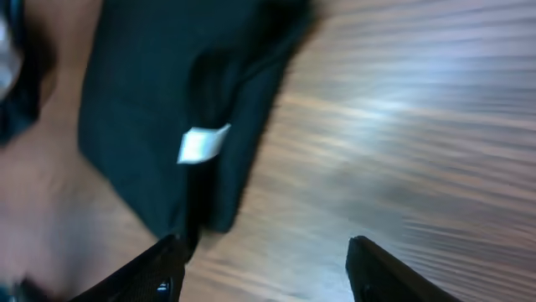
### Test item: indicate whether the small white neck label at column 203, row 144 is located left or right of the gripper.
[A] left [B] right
A

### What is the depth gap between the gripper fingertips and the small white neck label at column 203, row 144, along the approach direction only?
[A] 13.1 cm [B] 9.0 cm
A

